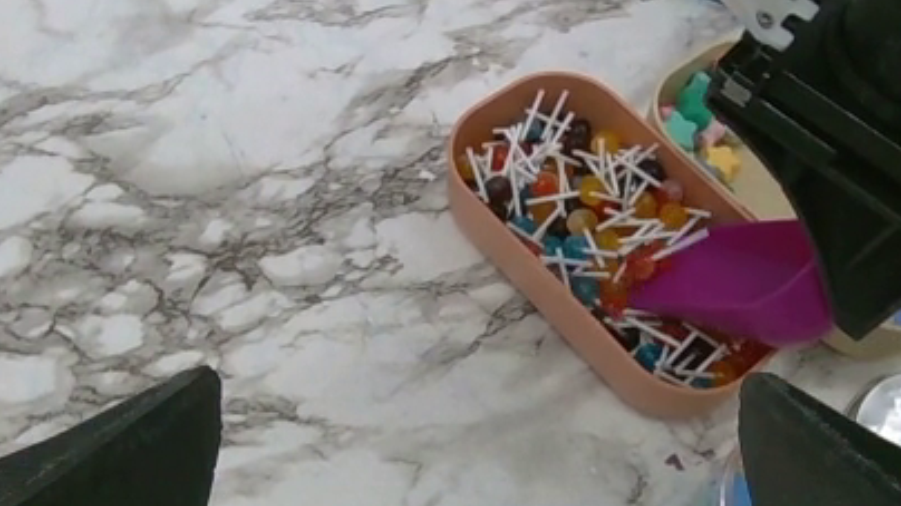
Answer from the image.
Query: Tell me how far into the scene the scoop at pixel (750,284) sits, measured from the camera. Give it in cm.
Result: 37.6 centimeters.
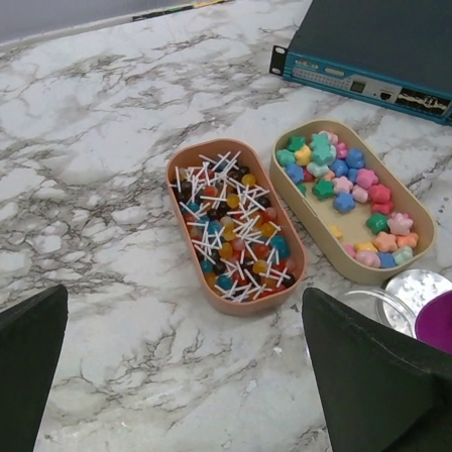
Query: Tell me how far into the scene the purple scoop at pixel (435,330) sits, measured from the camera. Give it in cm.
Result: 27.1 centimeters.
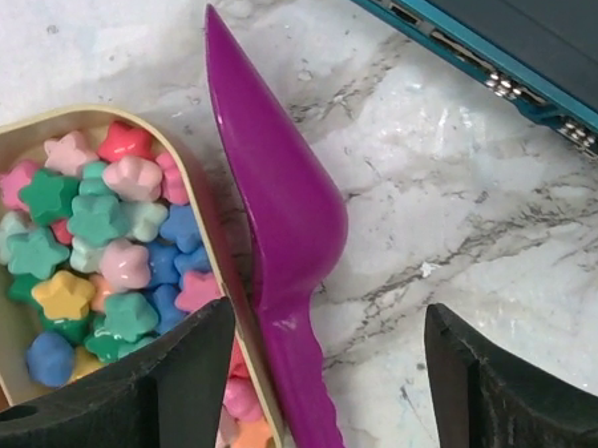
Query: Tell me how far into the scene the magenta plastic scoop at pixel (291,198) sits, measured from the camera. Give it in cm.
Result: 19.5 centimeters.
